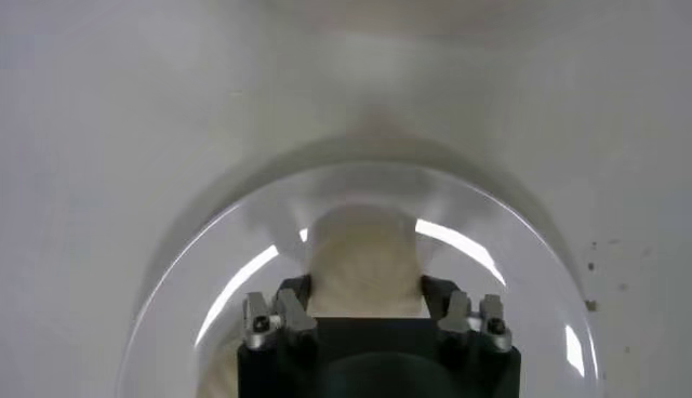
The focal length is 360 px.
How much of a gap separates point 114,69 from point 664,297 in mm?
426

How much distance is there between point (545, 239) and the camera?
0.256 meters

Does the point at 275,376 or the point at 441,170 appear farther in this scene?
the point at 441,170

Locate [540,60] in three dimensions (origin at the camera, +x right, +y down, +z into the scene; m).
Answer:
(0.136, -0.101, 0.252)

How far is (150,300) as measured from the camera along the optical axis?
0.215 m

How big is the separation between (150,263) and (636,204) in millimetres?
350

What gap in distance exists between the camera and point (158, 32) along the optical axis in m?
0.235

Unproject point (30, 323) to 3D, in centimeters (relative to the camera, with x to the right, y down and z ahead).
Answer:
(-21.3, 8.2, 23.4)

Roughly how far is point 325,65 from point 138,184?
15.0 cm

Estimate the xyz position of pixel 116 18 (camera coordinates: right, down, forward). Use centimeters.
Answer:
(-15.6, -12.1, 23.3)

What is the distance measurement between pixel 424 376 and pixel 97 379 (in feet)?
0.770

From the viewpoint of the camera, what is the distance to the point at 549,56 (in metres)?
0.252

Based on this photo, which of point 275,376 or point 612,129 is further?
point 612,129

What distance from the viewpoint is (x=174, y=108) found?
23.7cm

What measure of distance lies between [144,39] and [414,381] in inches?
10.20

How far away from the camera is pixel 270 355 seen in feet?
0.453

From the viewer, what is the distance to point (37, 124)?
232 millimetres

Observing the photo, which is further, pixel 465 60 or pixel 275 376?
pixel 465 60

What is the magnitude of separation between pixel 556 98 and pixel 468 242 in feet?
0.406

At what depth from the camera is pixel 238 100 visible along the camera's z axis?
23.9cm

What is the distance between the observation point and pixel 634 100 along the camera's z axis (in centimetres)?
25.8
